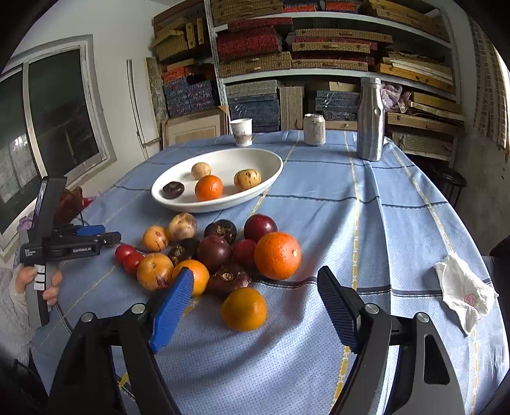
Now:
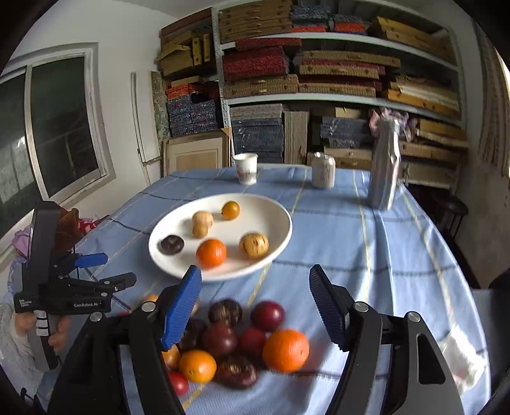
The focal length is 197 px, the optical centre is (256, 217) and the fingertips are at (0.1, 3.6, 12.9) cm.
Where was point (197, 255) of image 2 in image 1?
[196, 191]
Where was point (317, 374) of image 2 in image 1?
[311, 281]
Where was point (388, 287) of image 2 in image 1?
[377, 212]
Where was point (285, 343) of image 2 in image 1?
[275, 240]
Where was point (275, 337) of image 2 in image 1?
[266, 237]
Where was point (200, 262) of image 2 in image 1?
[198, 196]
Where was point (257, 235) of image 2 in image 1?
[249, 170]
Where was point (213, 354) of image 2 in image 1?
[206, 264]
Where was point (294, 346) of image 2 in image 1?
[284, 244]
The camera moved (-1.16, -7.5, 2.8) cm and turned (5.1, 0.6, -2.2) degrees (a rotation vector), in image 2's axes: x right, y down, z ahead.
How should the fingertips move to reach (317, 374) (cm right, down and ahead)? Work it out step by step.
Same point in image 1: (311, 281)
Lens distortion: too large to triangulate
Estimated depth ≈ 13.9 cm
Right of the camera ≈ 5.9 cm
Down from the camera ≈ 15.2 cm
From the fingertips = (right, down, depth) − fingertips = (5.9, 15.2, 13.9) − (0.1, 3.6, 12.9) = (5.8, 11.6, 1.0) cm
Between the fingers? no
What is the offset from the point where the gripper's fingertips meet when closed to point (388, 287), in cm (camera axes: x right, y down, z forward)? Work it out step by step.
Same point in image 1: (377, 212)
Lens distortion: too large to triangulate
Estimated depth ≈ 21.4 cm
Right of the camera ≈ 18.2 cm
Down from the camera ≈ 9.5 cm
From the fingertips = (right, down, depth) − fingertips = (18.2, 9.5, 21.4) − (0.1, 3.6, 12.9) = (18.1, 5.9, 8.5) cm
Between the fingers? no
